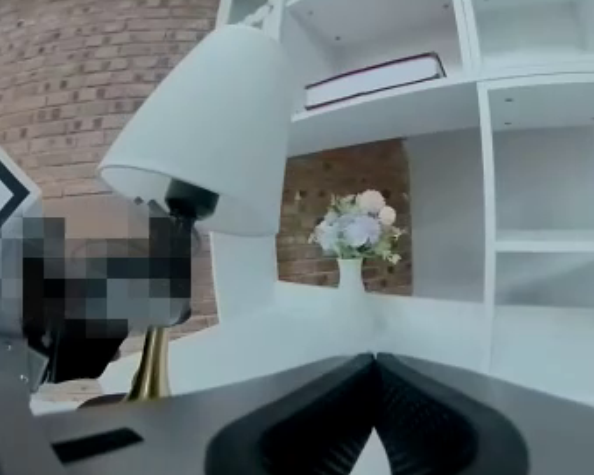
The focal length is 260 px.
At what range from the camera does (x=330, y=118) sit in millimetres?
506

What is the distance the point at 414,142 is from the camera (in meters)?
1.08

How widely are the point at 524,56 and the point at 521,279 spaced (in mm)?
601

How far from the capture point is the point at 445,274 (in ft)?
3.08

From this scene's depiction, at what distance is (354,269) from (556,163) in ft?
1.76

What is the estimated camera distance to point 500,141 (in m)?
0.51

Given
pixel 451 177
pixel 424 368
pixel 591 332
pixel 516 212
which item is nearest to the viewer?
pixel 424 368

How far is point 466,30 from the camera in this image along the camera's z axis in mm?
285

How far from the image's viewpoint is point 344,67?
69.0cm

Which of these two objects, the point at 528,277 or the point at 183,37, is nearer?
the point at 528,277

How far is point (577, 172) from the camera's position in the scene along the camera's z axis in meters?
0.35

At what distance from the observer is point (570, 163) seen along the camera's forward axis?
361mm

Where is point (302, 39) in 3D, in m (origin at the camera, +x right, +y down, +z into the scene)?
(-0.015, -0.495, 0.585)

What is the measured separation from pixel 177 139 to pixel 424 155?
1.09 metres

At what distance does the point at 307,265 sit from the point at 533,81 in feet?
3.09

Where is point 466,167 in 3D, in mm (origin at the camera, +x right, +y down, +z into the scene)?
(601, -260, 799)
